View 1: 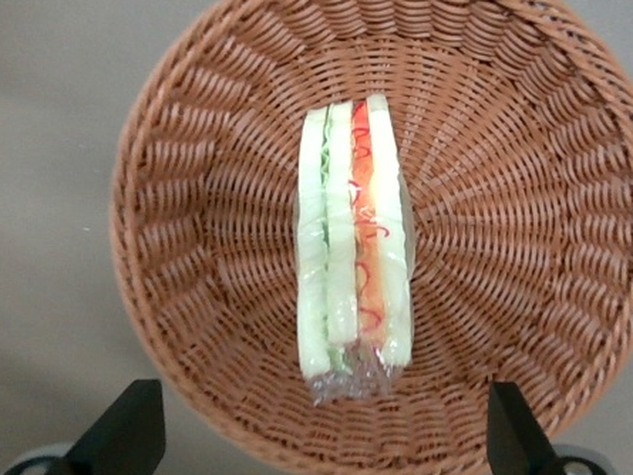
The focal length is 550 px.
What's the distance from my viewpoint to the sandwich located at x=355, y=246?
The camera is 24.0 cm from the sandwich located at x=355, y=246.

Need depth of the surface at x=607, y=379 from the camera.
28.4 cm, roughly.

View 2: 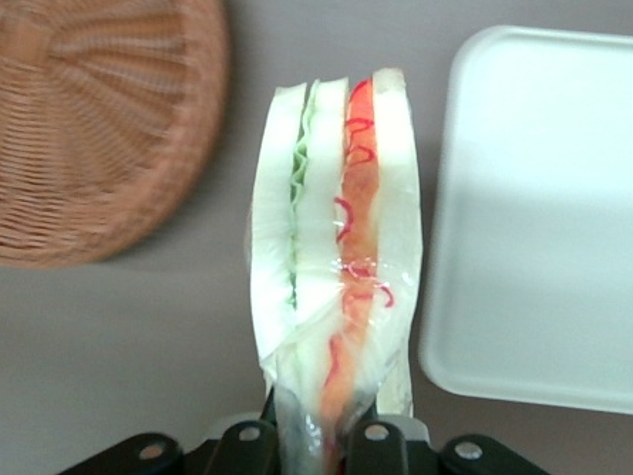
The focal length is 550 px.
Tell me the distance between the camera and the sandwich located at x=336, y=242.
About 14.8 cm from the camera.

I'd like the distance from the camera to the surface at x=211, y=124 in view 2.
I'd estimate 33.8 cm.

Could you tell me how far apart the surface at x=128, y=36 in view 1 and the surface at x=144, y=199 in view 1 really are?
About 10.6 cm, straight-line.

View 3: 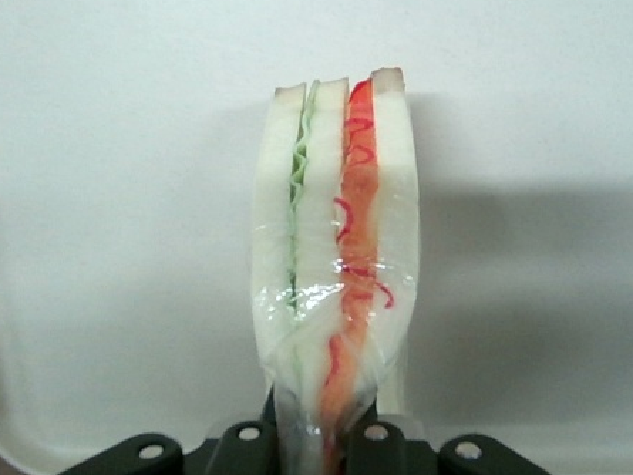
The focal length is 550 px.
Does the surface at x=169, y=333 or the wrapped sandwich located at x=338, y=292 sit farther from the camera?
The surface at x=169, y=333 is further away.

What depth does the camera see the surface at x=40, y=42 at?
I'd say 24.6 cm.

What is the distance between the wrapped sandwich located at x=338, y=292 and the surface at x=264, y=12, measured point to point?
It's about 14.2 cm.

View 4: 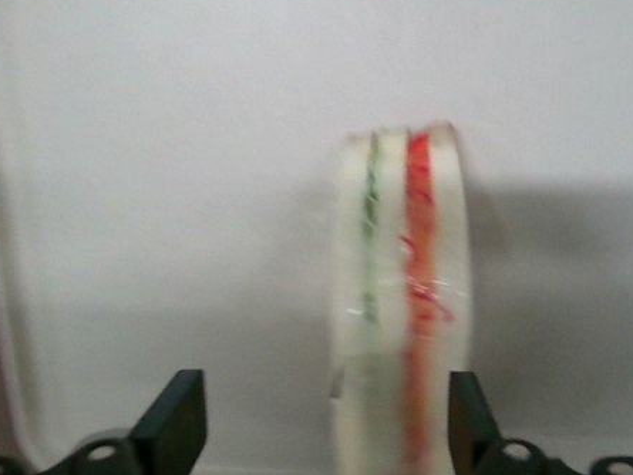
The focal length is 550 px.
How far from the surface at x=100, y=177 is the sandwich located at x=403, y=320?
It's about 16.4 cm.

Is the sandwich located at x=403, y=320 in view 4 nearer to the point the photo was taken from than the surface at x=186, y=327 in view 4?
yes

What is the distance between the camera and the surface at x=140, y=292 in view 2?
The camera is 44.6 cm from the surface at x=140, y=292 in view 2.

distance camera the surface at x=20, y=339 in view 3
28.7 cm from the camera.

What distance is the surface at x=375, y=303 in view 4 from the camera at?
Approximately 19.2 cm.

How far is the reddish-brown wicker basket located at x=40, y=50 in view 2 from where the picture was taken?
Looks like 38.8 cm.

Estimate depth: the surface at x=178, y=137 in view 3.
I'd say 24.9 cm.

